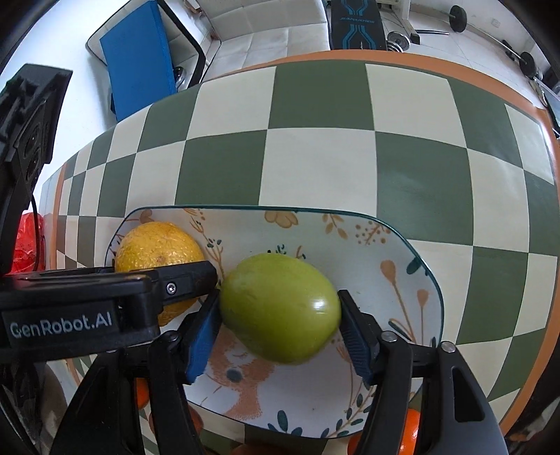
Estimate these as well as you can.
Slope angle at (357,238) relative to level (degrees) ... 33
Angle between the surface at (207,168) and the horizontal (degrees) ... 0
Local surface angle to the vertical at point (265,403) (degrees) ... 56
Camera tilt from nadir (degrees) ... 16
